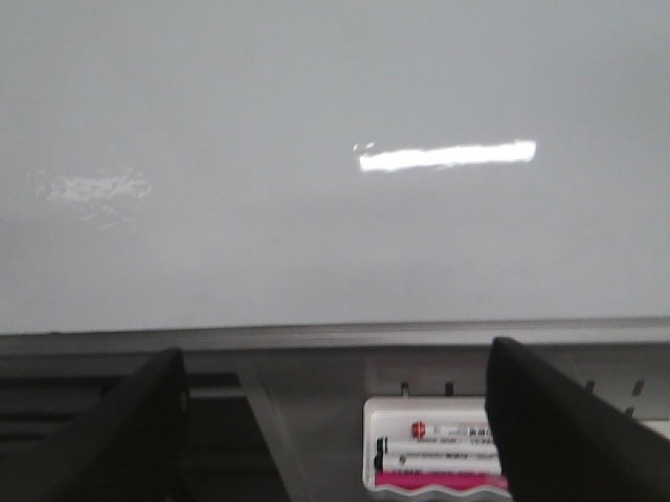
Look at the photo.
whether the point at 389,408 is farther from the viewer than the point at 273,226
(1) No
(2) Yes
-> 2
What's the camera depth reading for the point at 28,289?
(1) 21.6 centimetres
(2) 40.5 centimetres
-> 2
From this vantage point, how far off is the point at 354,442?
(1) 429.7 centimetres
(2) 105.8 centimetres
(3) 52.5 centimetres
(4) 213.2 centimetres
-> 3
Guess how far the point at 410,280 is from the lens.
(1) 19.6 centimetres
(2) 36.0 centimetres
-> 2
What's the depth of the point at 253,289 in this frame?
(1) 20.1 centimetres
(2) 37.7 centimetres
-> 2
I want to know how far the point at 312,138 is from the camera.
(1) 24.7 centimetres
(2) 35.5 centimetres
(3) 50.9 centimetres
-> 2
